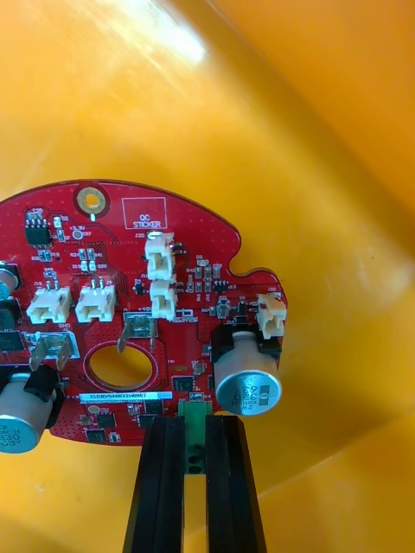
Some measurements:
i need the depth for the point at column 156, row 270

8.0cm.

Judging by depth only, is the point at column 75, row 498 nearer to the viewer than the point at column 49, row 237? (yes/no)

No.

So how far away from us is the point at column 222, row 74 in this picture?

8.3cm.

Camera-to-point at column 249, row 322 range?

9.7cm.

